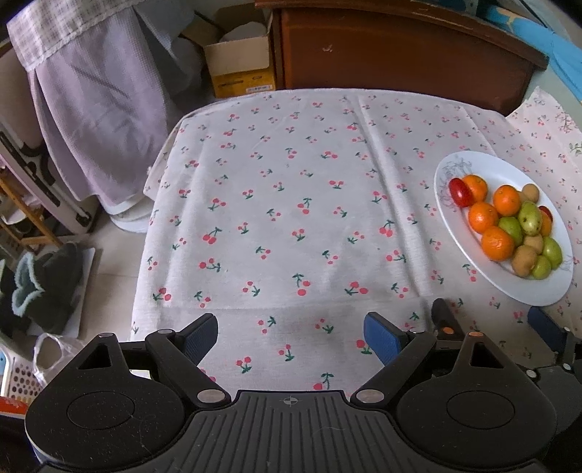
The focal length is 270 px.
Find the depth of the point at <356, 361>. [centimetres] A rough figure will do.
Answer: Approximately 17 cm
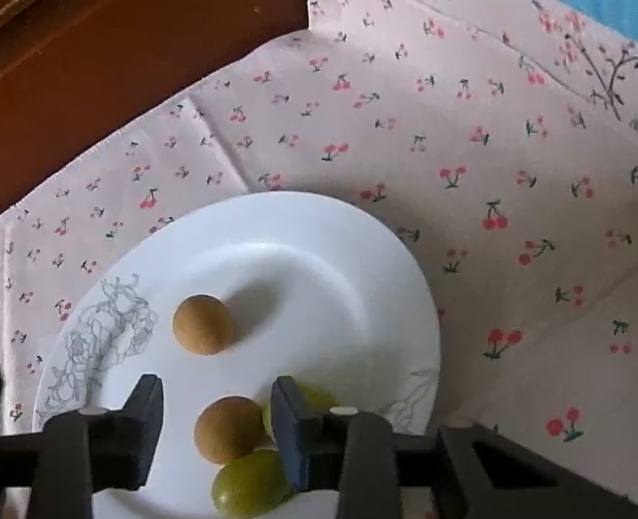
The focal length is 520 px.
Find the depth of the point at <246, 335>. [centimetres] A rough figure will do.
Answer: Approximately 24 cm
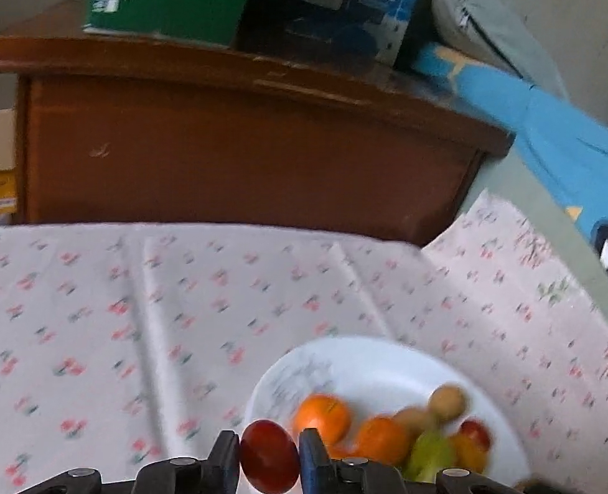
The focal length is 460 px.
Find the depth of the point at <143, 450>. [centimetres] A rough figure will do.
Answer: Approximately 22 cm
